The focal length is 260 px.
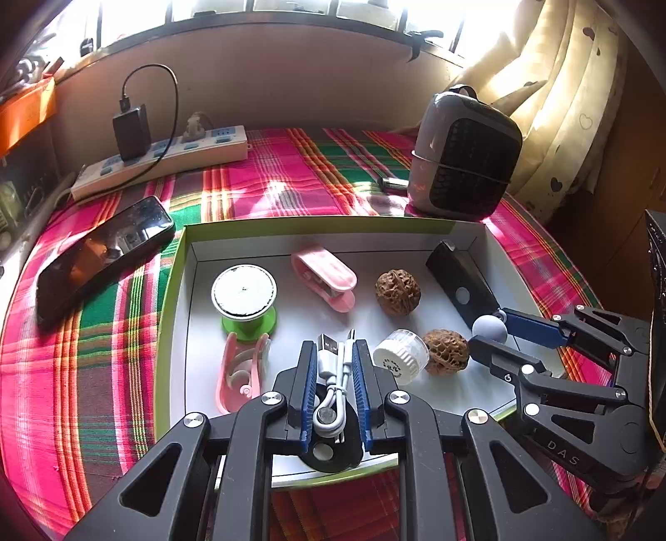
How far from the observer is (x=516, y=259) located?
24.2 cm

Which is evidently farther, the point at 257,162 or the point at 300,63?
the point at 300,63

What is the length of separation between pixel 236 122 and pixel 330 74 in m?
0.18

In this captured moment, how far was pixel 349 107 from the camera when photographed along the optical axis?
0.40 m

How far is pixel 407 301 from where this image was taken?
0.499ft

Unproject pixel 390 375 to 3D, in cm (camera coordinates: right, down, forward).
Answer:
(2.2, 3.6, 9.4)

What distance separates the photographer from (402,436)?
6.4cm

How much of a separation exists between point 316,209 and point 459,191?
5.61 inches

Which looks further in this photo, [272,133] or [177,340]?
[272,133]

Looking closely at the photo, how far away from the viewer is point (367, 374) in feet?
0.30

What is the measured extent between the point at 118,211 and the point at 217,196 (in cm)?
12.3

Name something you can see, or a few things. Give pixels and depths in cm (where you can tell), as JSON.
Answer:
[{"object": "coiled white USB cable", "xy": [333, 371]}, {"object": "white tray", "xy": [190, 292], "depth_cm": 14.7}, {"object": "green-based spool", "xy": [244, 297], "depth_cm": 12.1}, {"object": "walnut", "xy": [444, 351], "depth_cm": 12.8}, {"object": "black round mount", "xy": [329, 452], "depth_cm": 9.2}, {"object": "white cap", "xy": [402, 354], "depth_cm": 12.1}]

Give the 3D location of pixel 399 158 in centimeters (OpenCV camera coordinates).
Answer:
(10.2, -19.0, 35.0)

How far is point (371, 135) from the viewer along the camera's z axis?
40.4 cm

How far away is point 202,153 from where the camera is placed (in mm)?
247

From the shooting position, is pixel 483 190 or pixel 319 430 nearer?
pixel 319 430

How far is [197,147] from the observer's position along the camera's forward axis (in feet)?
0.80

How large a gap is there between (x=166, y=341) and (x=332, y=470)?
9.6 centimetres
